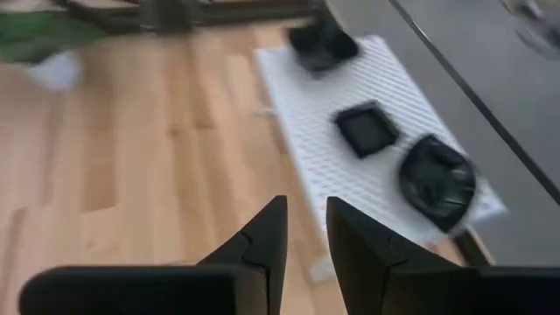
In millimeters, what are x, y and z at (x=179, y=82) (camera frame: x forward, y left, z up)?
(563, 199, 155)

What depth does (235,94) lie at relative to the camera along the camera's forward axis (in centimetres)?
56.2

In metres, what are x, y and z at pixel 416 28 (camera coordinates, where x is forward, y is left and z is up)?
(2.188, -1.054, 1.026)

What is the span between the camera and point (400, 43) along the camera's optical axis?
2.016m

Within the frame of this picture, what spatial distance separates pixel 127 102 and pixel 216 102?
0.534 ft

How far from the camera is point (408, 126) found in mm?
386

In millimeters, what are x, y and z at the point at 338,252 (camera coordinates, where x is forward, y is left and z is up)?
(92, -19, -30)

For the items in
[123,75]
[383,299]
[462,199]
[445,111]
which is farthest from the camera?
[445,111]

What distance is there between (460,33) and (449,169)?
8.050 ft

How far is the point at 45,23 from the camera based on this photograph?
46.0cm

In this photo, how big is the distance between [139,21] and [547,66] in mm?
2754

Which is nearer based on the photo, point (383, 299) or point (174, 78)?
point (383, 299)

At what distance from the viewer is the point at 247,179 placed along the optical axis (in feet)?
1.544

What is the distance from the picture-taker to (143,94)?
53.9 centimetres

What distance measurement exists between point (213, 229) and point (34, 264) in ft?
0.768

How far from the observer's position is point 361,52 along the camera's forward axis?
454mm

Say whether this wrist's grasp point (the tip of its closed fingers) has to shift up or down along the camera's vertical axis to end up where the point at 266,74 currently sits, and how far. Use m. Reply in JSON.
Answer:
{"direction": "up", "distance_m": 0.141}

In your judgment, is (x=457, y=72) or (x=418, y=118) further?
(x=457, y=72)

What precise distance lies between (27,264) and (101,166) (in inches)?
6.23

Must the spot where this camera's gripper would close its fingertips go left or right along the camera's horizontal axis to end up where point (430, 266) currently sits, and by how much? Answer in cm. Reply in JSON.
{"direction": "right", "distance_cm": 2.0}

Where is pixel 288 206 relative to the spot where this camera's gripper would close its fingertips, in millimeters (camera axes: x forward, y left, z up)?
(345, -3, -55)

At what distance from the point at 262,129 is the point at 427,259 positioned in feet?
1.565

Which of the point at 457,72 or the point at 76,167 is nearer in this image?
the point at 76,167

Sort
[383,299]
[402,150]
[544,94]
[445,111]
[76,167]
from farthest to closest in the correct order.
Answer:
[544,94], [445,111], [76,167], [402,150], [383,299]

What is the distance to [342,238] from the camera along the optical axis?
8.7cm

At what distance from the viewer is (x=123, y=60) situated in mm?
578

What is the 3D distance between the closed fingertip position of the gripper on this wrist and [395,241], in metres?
0.043
